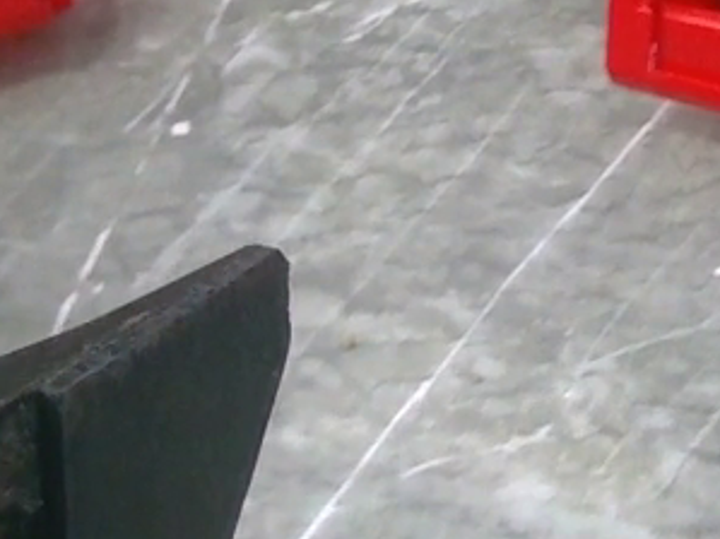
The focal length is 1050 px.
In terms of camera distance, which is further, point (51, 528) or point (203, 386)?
point (203, 386)

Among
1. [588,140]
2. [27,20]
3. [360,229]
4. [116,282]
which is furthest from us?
[27,20]

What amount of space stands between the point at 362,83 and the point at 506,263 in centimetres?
9.0

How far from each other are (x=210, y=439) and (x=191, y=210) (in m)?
0.253

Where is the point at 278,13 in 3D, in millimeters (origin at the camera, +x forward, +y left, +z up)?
(396, 29, 95)

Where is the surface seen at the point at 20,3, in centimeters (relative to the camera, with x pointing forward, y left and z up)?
(40.5, 11.8, 9.6)

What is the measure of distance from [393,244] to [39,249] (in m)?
0.134

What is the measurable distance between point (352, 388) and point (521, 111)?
101 millimetres

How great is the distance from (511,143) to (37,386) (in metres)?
0.248

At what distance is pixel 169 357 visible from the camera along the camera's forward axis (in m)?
0.123

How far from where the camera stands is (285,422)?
0.338 meters

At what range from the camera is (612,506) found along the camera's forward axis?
0.285m

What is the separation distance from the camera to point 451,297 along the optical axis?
32.7 cm

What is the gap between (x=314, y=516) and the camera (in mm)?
324

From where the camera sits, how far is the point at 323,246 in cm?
35.3

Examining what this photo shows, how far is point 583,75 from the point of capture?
13.04 inches

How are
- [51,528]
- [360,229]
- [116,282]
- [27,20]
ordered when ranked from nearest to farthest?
[51,528] → [360,229] → [116,282] → [27,20]

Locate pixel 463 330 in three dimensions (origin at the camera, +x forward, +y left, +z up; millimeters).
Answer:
(321, -32, -18)

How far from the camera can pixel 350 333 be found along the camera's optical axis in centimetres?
33.8

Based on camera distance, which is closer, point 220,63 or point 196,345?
point 196,345

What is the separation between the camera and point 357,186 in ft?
1.164

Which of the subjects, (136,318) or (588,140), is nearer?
(136,318)

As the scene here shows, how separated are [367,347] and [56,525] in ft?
0.762
